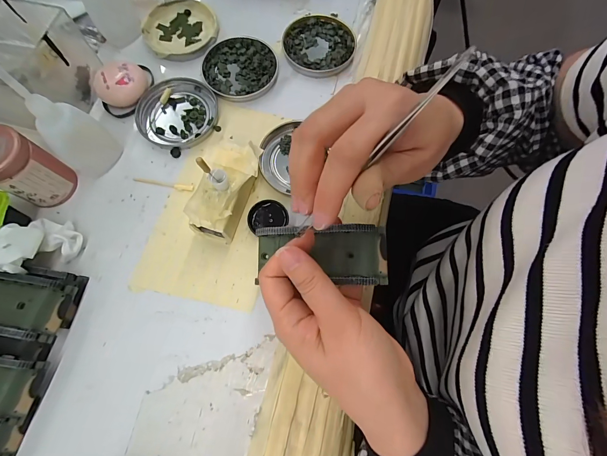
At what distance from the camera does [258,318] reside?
255mm

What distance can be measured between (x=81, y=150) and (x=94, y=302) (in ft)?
0.42

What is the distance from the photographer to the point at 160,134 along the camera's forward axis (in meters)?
0.31

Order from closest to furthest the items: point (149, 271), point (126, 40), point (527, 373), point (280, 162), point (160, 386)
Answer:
point (527, 373) → point (160, 386) → point (149, 271) → point (280, 162) → point (126, 40)

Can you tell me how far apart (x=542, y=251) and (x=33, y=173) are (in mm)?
367

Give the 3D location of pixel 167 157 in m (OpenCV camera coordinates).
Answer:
(-0.133, -0.068, 0.300)

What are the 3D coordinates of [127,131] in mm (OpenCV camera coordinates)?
(-177, -97, 310)

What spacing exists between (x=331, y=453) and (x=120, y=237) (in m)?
0.24

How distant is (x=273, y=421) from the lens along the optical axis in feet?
0.76

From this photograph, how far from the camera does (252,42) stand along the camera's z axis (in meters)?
0.33

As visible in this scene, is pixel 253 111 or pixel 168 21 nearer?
pixel 253 111

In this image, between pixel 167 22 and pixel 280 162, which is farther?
pixel 167 22

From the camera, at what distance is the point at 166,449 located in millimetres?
229

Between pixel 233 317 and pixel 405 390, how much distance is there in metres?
0.14

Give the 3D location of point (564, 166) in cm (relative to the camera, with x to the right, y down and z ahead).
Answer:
(16.2, -3.8, 19.1)

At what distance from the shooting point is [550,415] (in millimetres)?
147

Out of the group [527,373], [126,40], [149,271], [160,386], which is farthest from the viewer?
[126,40]

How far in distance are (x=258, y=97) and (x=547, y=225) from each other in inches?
10.70

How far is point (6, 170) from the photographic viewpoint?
0.746 ft

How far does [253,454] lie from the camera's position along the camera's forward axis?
22.5 cm

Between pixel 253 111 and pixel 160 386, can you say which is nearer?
pixel 160 386

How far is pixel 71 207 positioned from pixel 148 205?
70 millimetres

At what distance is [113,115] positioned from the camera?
31.1 cm
